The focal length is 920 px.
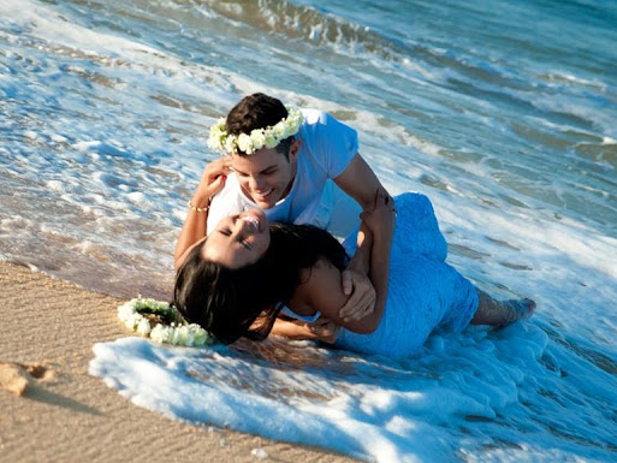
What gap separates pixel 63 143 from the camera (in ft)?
21.4

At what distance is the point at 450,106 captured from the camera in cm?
1223

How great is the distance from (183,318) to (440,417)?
4.08 ft

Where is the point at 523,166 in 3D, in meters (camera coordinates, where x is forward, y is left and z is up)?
(10.06, -2.36, 0.71)

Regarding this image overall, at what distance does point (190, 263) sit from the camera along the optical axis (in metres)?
3.94

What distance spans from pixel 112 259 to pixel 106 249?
115mm

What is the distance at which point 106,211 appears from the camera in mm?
5559

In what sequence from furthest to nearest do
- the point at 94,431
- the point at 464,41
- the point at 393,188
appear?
the point at 464,41 > the point at 393,188 > the point at 94,431

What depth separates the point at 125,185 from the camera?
6.10m

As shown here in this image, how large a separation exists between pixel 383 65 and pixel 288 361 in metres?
10.4

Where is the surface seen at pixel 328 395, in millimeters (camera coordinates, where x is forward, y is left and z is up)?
(3987, -89, -708)

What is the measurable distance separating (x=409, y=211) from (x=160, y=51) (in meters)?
6.31

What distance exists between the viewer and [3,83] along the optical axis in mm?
7517

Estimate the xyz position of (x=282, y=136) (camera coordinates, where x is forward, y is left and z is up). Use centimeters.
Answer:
(423, 12, 44)

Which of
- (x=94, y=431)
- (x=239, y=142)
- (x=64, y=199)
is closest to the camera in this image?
(x=94, y=431)

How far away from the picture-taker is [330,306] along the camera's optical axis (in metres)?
4.25

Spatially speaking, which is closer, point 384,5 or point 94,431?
point 94,431

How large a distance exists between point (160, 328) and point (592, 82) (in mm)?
13283

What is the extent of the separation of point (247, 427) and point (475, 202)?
5077mm

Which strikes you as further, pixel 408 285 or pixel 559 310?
pixel 559 310

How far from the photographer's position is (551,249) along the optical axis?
7.41 m

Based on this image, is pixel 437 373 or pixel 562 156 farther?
pixel 562 156

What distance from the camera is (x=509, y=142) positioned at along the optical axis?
11.0 metres
